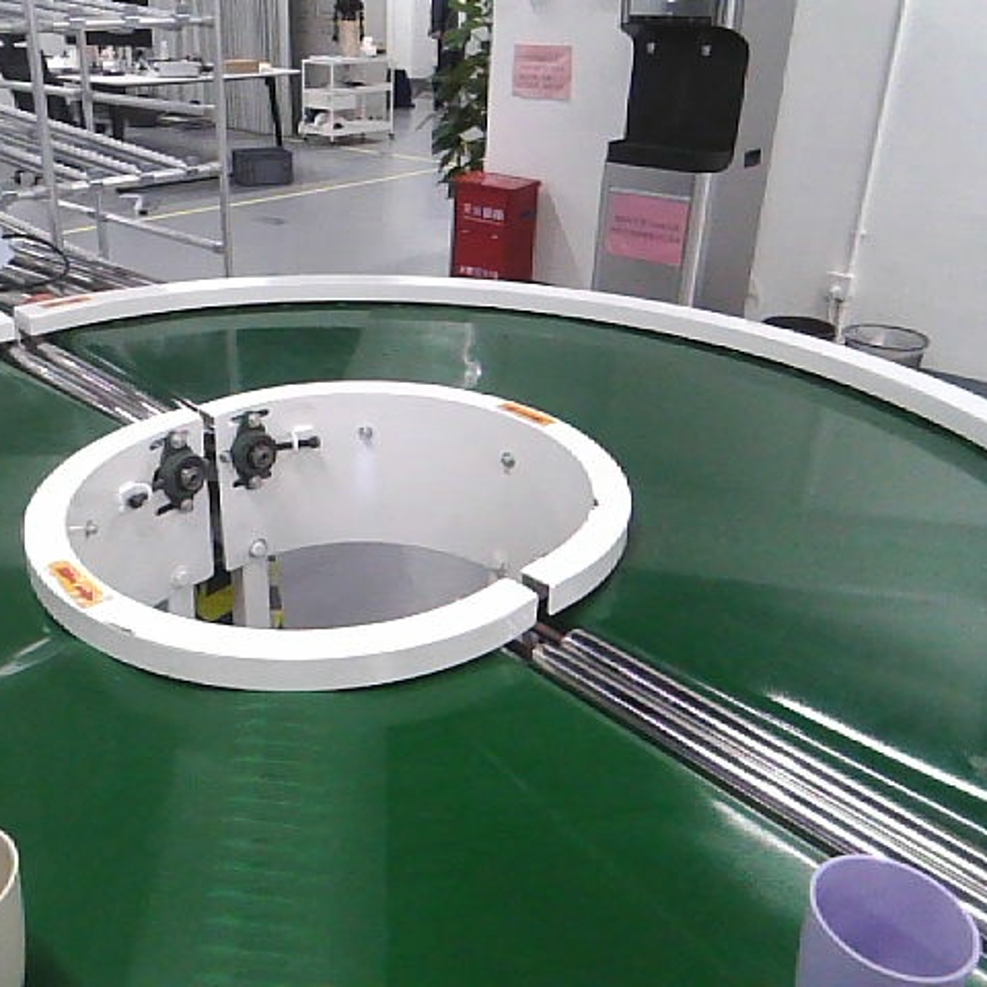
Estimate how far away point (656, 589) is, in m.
0.982
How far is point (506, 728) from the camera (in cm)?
79.4
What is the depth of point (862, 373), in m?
1.430
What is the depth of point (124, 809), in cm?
71.6
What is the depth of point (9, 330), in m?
1.629
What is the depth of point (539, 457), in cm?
122.5
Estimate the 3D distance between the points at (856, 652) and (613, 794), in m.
0.305
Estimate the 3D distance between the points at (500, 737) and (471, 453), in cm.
57.8
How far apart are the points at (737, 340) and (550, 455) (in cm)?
56.4
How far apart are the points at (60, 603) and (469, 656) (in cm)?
36.6
